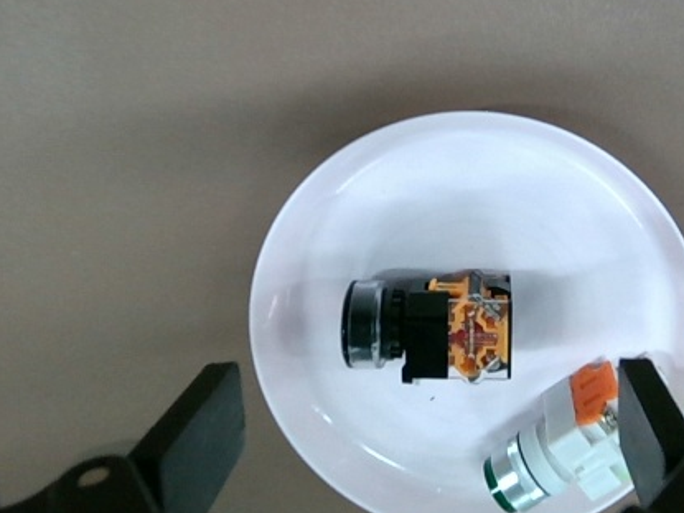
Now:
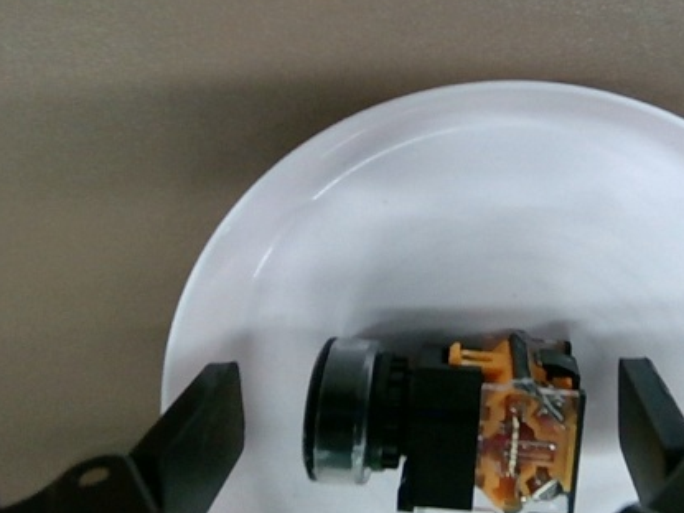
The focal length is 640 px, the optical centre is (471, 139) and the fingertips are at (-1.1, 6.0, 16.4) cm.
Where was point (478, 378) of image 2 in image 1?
[446, 296]
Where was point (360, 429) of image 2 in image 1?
[375, 333]
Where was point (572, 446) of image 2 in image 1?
[506, 334]
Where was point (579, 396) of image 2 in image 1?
[508, 302]
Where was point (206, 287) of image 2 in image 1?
[273, 252]
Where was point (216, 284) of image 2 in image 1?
[279, 249]
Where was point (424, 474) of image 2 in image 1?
[417, 356]
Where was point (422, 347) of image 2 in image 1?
[412, 281]
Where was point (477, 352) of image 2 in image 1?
[447, 283]
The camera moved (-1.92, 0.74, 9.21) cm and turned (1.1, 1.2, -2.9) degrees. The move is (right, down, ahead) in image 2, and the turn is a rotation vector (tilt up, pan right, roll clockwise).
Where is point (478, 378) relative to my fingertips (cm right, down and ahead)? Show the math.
Match in image 1: (446, 296)
Lens distortion: small
Corrected for the turn = (446, 296) rotated by (-1.1, -1.2, 2.9) degrees = (424, 307)
Shift in y = 307 - 378 = -71 px
Pixels from centre = 307 - 139 = 168 px
Depth = (focal length * move down - pixels from centre * move ahead) / shift = (640 * 0.74 - 168 * 9.21) / (-71) = (473.6 - 1547.28) / (-71) = -1073.68 / (-71) = 15.1 cm
Right of the camera = (x - centre x) * depth / focal length = (478 - 471) * 15.1 / 640 = 0.2 cm
Down from the camera = (y - centre y) * depth / focal length = (378 - 139) * 15.1 / 640 = 5.6 cm
From the fingertips = (right, down, depth) - fingertips = (0.2, 5.6, 15.1) - (-1.1, 6.0, 16.4) = (1.3, -0.4, -1.3) cm
Between the fingers? yes
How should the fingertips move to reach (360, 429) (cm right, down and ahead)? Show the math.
Match in image 1: (375, 333)
Lens distortion: small
Corrected for the turn = (375, 333) rotated by (-1.1, -1.2, 2.9) degrees = (351, 342)
Shift in y = 342 - 429 = -87 px
Pixels from centre = 342 - 139 = 203 px
Depth = (focal length * move down - pixels from centre * move ahead) / shift = (640 * 0.74 - 203 * 9.21) / (-87) = (473.6 - 1869.63) / (-87) = -1396.03 / (-87) = 16.0 cm
Right of the camera = (x - centre x) * depth / focal length = (360 - 471) * 16.0 / 640 = -2.8 cm
Down from the camera = (y - centre y) * depth / focal length = (429 - 139) * 16.0 / 640 = 7.2 cm
From the fingertips = (right, down, depth) - fingertips = (-2.8, 7.2, 16.0) - (-1.1, 6.0, 16.4) = (-1.7, 1.2, -0.4) cm
Between the fingers? maybe
